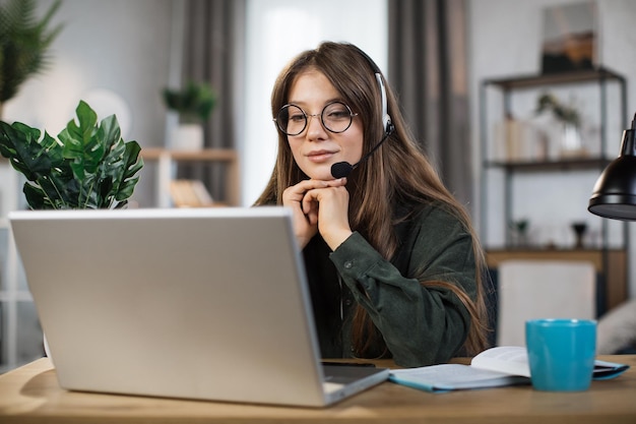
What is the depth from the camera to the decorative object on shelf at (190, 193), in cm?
480.1
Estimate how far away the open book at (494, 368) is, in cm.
116.0
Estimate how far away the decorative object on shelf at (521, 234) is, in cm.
455.1
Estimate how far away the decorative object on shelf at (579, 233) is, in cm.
429.7
